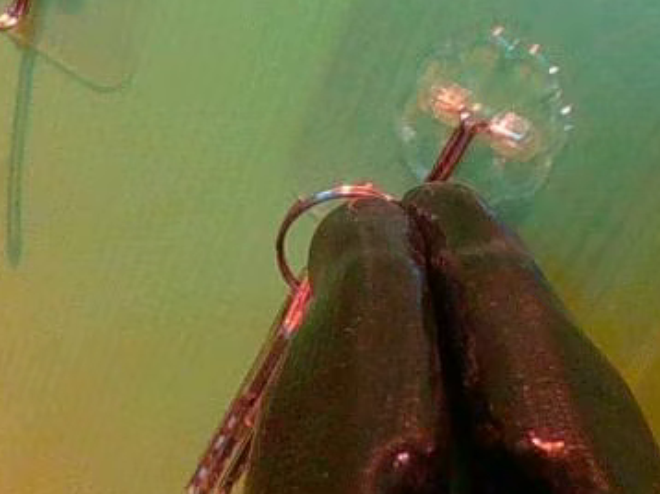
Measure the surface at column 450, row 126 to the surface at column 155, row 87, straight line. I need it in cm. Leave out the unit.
6.1

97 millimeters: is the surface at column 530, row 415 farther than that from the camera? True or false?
false

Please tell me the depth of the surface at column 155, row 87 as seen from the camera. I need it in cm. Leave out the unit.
14.7

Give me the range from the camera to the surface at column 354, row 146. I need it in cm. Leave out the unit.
13.1

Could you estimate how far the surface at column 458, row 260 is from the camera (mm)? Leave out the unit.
81

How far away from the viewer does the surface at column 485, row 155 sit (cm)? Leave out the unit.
12.1

